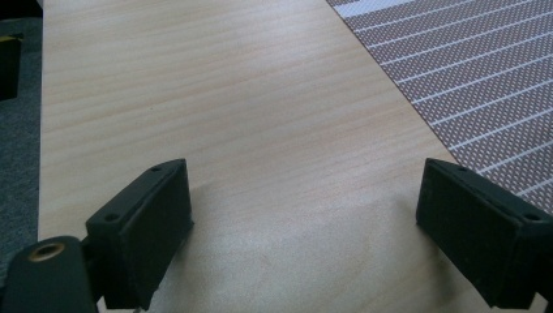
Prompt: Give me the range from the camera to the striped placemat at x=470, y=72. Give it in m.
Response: 0.14

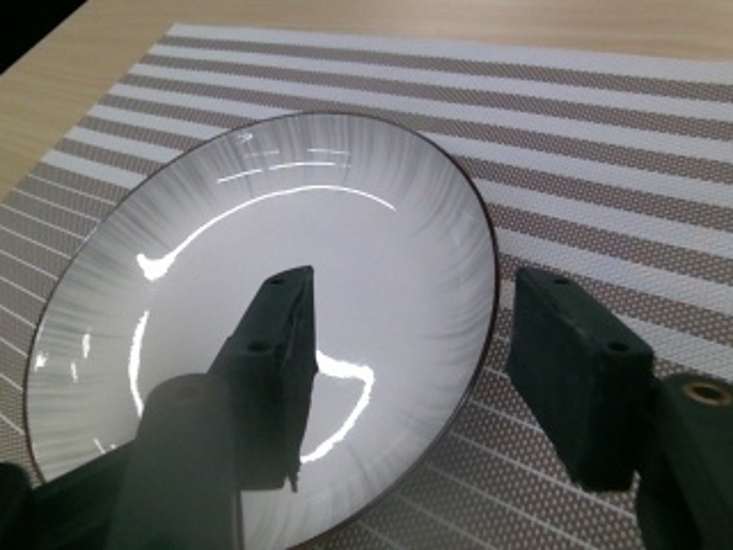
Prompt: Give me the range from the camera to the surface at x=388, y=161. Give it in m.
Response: 0.21

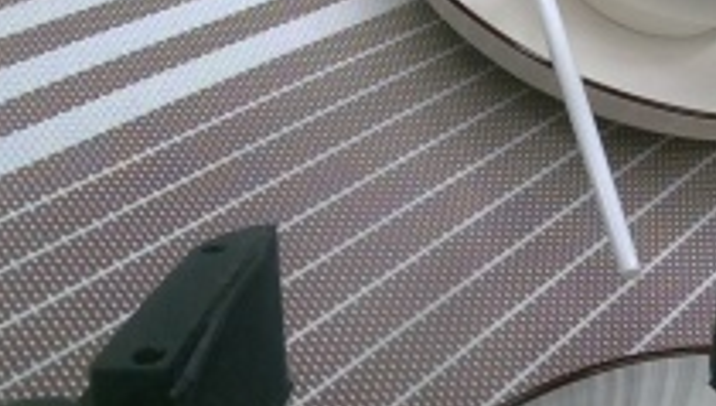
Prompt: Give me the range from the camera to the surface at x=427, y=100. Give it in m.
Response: 0.21

